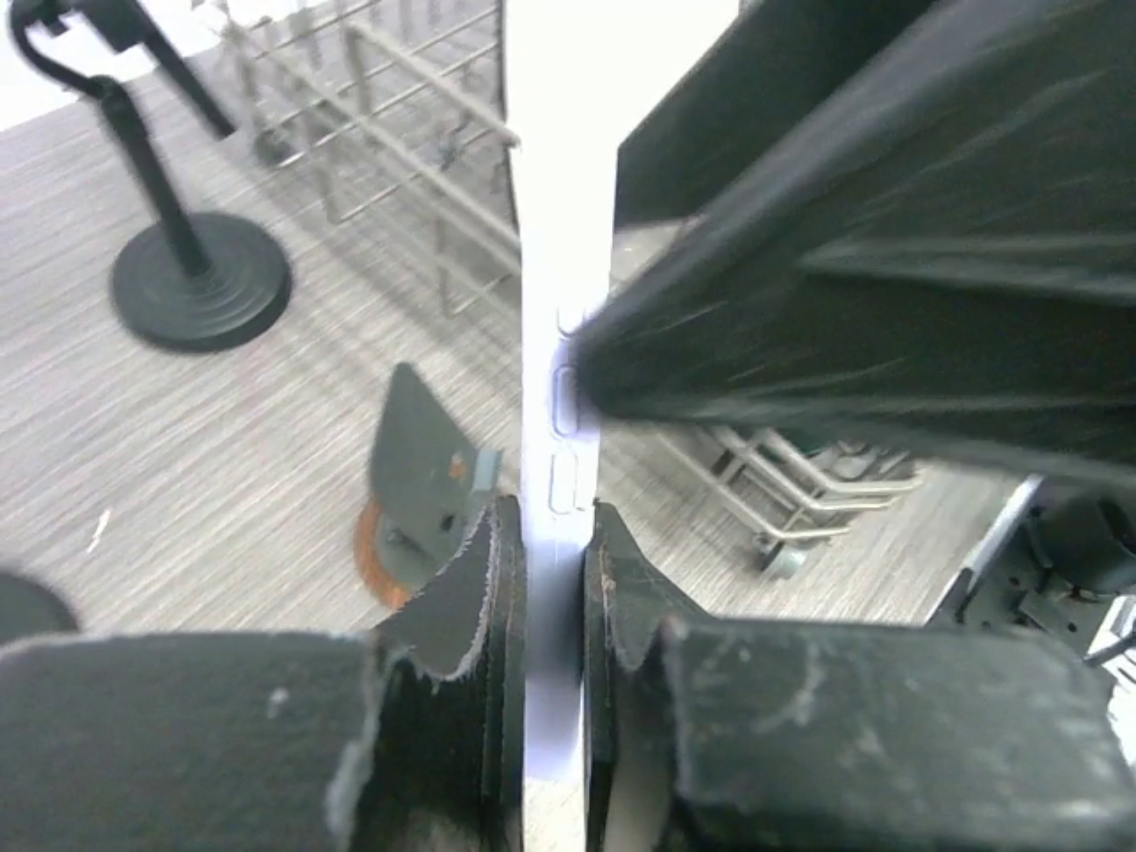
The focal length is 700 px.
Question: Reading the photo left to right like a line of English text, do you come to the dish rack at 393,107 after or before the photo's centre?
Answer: Before.

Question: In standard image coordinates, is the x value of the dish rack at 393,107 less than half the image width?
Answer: Yes.

